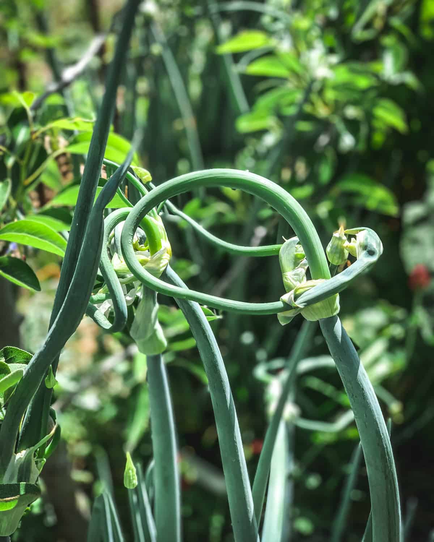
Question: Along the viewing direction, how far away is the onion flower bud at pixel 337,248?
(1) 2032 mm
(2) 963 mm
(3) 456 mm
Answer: 3

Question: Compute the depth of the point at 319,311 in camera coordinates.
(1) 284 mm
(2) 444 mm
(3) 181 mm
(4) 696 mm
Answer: 2

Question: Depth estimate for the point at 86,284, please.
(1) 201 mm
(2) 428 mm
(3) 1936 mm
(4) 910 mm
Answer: 2

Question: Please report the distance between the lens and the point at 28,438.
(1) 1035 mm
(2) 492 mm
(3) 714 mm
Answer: 2

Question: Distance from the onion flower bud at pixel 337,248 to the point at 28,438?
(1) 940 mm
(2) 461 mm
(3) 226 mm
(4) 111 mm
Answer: 3

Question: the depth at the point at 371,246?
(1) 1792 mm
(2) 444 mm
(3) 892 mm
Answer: 2

